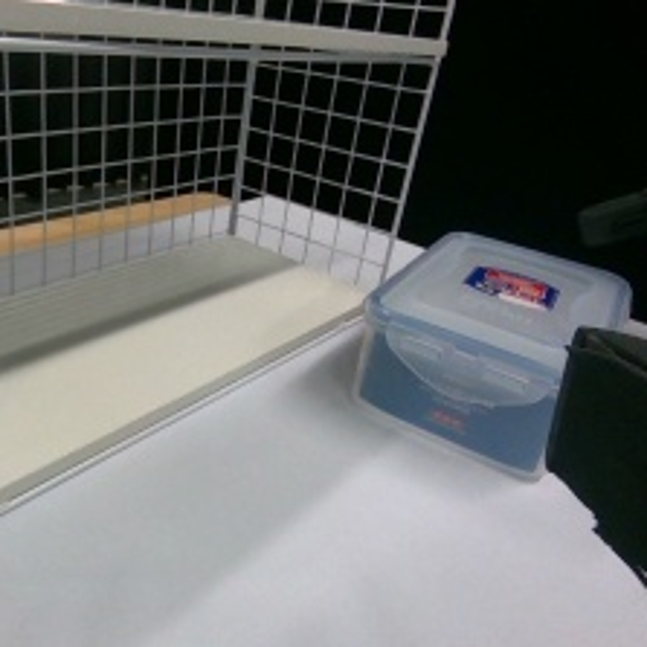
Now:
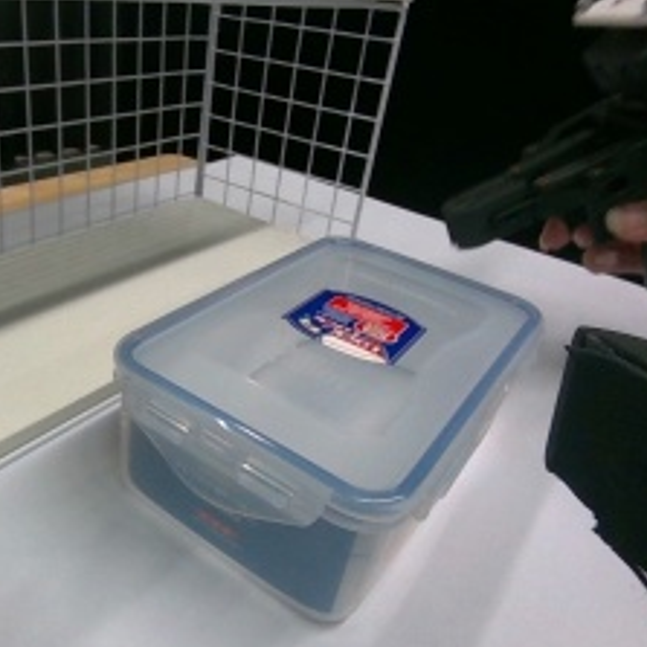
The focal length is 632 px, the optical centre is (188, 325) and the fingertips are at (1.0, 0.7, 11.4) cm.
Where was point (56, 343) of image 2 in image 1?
[98, 373]
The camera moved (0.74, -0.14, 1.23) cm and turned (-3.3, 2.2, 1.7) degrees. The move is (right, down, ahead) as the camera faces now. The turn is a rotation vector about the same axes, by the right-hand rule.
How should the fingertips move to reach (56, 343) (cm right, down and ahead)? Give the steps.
Match in image 1: (98, 373)
Lens distortion: small
Corrected for the turn = (98, 373) rotated by (3.3, -2.2, -1.7) degrees = (74, 340)
Shift in x = 74 - 56 = 18 px
Pixels from centre = 74 - 188 = -114 px
Depth = (focal length × move right - pixels from centre × move ahead) / shift = (632 × 0.74 - (-114) × 1.23) / 18 = (467.68 - (-140.22)) / 18 = 607.9 / 18 = 33.8 cm
Right of the camera = (x - centre x) × depth / focal length = (56 - 188) × 33.8 / 632 = -7.1 cm
Down from the camera = (y - centre y) × depth / focal length = (343 - 325) × 33.8 / 632 = 1.0 cm
Offset = (right, down, depth) - fingertips = (-7.1, 1.0, 33.8) - (1.0, 0.7, 11.4) = (-8.1, 0.3, 22.4) cm
Between the fingers? no
